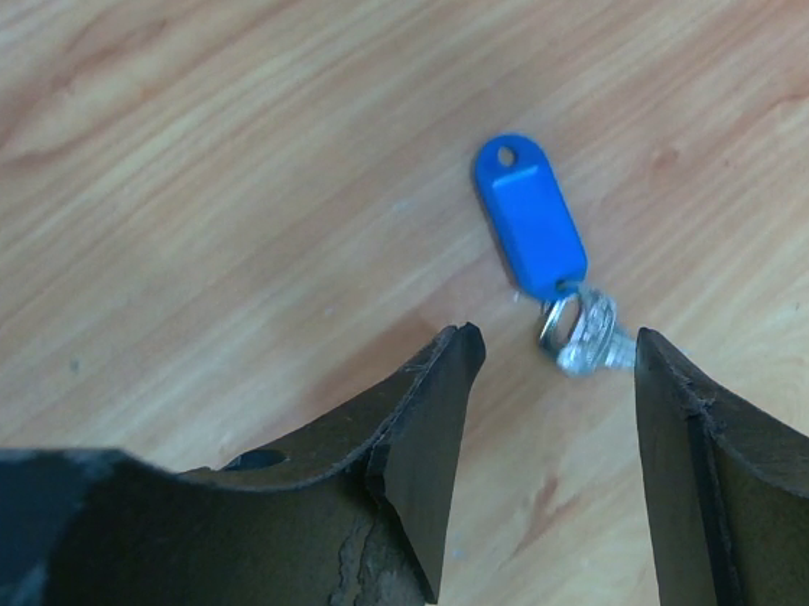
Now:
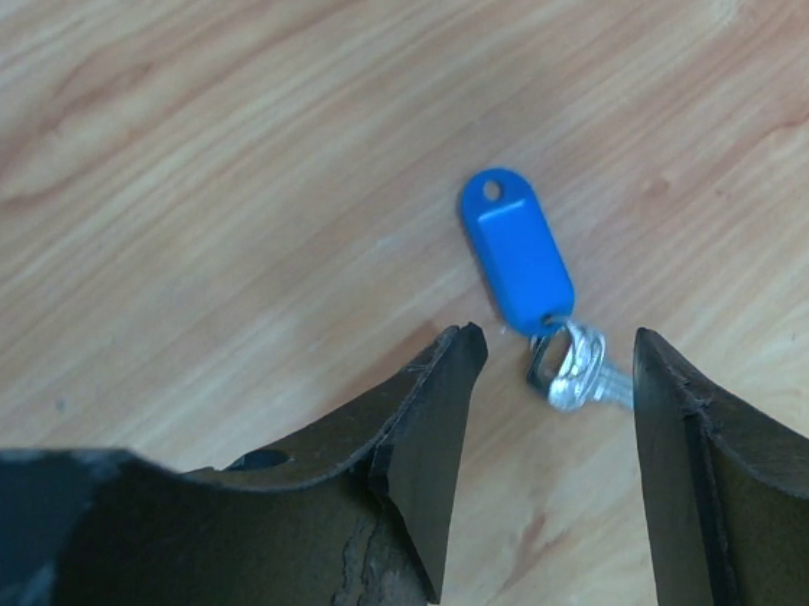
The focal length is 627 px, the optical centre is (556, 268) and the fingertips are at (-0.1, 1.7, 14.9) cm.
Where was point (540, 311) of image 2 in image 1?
[553, 276]
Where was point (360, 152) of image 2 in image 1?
[376, 115]
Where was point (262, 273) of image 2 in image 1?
[277, 235]
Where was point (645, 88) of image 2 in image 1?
[655, 58]
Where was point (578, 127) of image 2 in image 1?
[590, 95]
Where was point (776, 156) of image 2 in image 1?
[781, 128]
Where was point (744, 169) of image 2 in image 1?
[750, 141]
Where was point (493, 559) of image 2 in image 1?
[506, 521]
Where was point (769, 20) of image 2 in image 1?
out of view
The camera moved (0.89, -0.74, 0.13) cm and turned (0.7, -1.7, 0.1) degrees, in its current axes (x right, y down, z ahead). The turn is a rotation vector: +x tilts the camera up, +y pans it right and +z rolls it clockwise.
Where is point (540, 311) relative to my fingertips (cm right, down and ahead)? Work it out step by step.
Match in image 1: (553, 276)
Lens distortion: small
With the camera's turn undone = (553, 276) rotated by (-0.7, 1.7, -0.1) degrees = (572, 284)
Parallax in x = 572 - 540 = 32 px
Pixels from centre = 572 - 556 = 16 px
Depth = (focal length * move right - pixels from centre * move ahead) / parallax = (627 * 0.89 - 16 * 0.13) / 32 = (558.03 - 2.08) / 32 = 555.95 / 32 = 17.4 cm
Right of the camera = (x - centre x) * depth / focal length = (540 - 556) * 17.4 / 627 = -0.4 cm
Down from the camera = (y - centre y) * depth / focal length = (311 - 268) * 17.4 / 627 = 1.2 cm
Offset = (right, down, depth) - fingertips = (-0.4, 1.2, 17.4) - (-0.1, 1.7, 14.9) = (-0.3, -0.5, 2.5) cm
If I closed now, would that point be between the fingertips? no
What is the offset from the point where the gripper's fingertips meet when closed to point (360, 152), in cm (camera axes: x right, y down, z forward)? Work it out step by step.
Match in image 1: (376, 115)
Lens distortion: small
With the camera's turn undone = (376, 115) rotated by (-0.7, 1.7, -0.1) degrees = (396, 125)
Parallax in x = 396 - 360 = 36 px
Pixels from centre = 396 - 556 = -160 px
Depth = (focal length * move right - pixels from centre * move ahead) / parallax = (627 * 0.89 - (-160) * 0.13) / 36 = (558.03 - (-20.8)) / 36 = 578.83 / 36 = 16.1 cm
Right of the camera = (x - centre x) * depth / focal length = (360 - 556) * 16.1 / 627 = -5.0 cm
Down from the camera = (y - centre y) * depth / focal length = (152 - 268) * 16.1 / 627 = -3.0 cm
Offset = (right, down, depth) - fingertips = (-5.0, -3.0, 16.1) - (-0.1, 1.7, 14.9) = (-4.9, -4.7, 1.2) cm
If I closed now, would that point be between the fingertips? no
